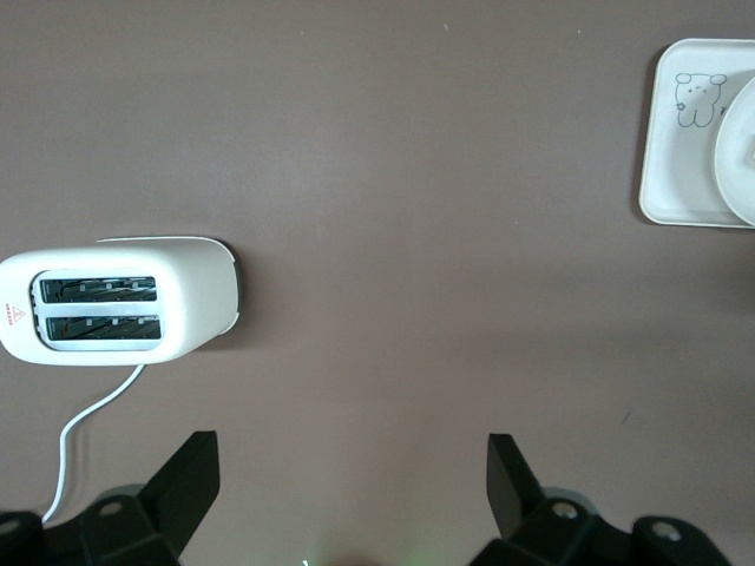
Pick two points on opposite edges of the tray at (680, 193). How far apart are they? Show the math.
Real size ≈ 22.6 cm
Opposite edges: (697, 39), (697, 225)
Apparent size = 225 − 39 = 186 px
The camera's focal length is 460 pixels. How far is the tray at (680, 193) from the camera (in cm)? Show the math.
Depth = focal length × real size ÷ apparent size = 460 × 22.6 ÷ 186 = 55.9 cm
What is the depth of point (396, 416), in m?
0.65
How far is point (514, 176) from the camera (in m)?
0.59
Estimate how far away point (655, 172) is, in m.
0.58
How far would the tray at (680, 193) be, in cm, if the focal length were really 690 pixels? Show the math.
Depth = focal length × real size ÷ apparent size = 690 × 22.6 ÷ 186 = 83.8 cm
